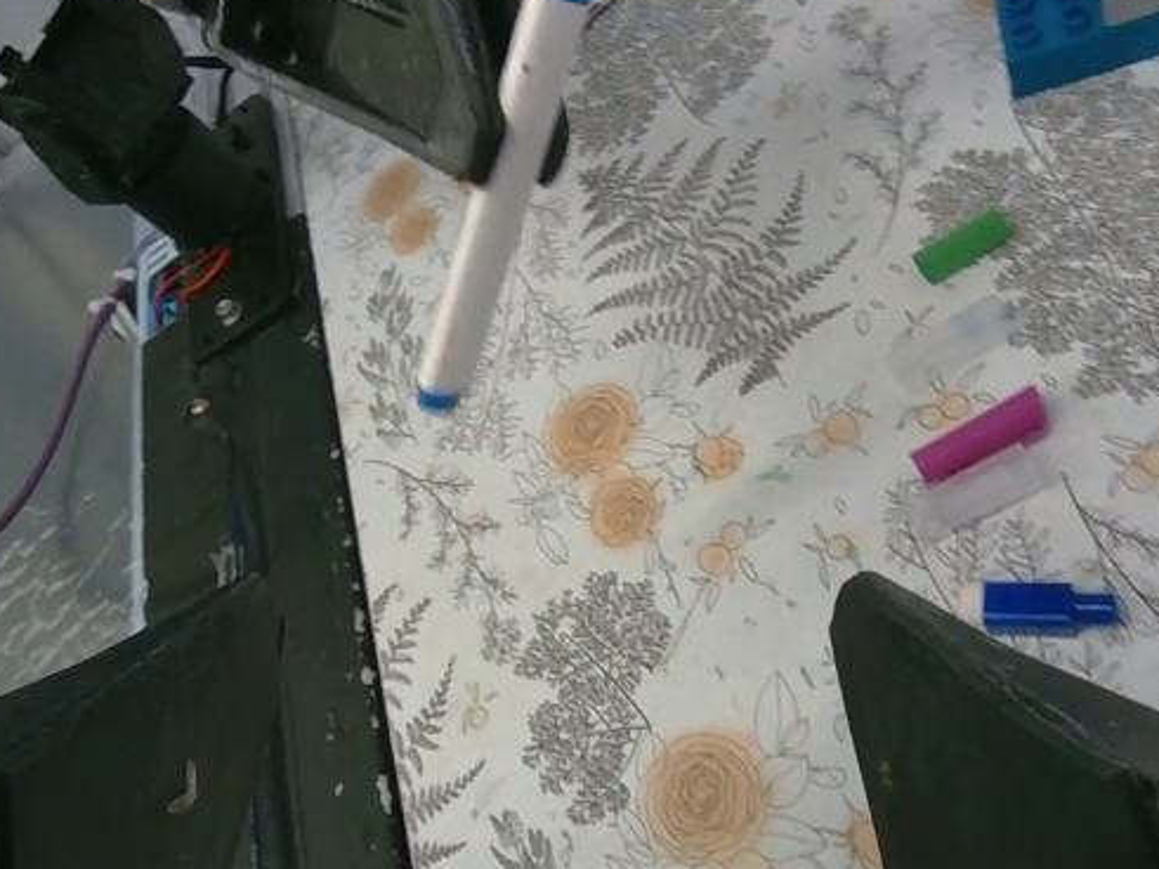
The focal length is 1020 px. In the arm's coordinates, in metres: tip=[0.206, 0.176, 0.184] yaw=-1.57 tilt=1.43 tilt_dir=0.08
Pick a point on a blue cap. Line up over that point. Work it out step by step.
Blue cap: pixel (1027, 608)
Going straight down, the gripper lands at: (886, 820)
Error right in the picture ≈ 0.050 m
Error up in the picture ≈ 0.049 m
Picture right, in the arm's axes = (cos(yaw), sin(yaw)) = (cos(-1.57), sin(-1.57)) = (0.001, -1.000)
Picture up, in the arm's axes = (-sin(yaw), cos(yaw)) = (1.000, 0.001)
Move = error right × picture right + error up × picture up = 0.050 × (0.001, -1.000) + 0.049 × (1.000, 0.001) = (0.049, -0.050) m
New position = tip + move = (0.206, 0.176) + (0.049, -0.050) = (0.255, 0.126) m
Distance to move = √(0.049² + (-0.050)²) = 0.070 m
Lined up before moving (within 0.02 m)? 0.070 ≥ 0.02, so no
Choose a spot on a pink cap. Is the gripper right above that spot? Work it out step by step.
Pink cap: pixel (1006, 426)
Going straight down, the gripper lands at: (886, 820)
Error right in the picture ≈ 0.057 m
Error up in the picture ≈ 0.105 m
Picture right, in the arm's axes = (cos(yaw), sin(yaw)) = (cos(-1.57), sin(-1.57)) = (0.001, -1.000)
Picture up, in the arm's axes = (-sin(yaw), cos(yaw)) = (1.000, 0.001)
Move = error right × picture right + error up × picture up = 0.057 × (0.001, -1.000) + 0.105 × (1.000, 0.001) = (0.105, -0.057) m
New position = tip + move = (0.206, 0.176) + (0.105, -0.057) = (0.311, 0.119) m
Distance to move = √(0.105² + (-0.057)²) = 0.119 m
Lined up (within 0.02 m)? 0.119 ≥ 0.02, so no
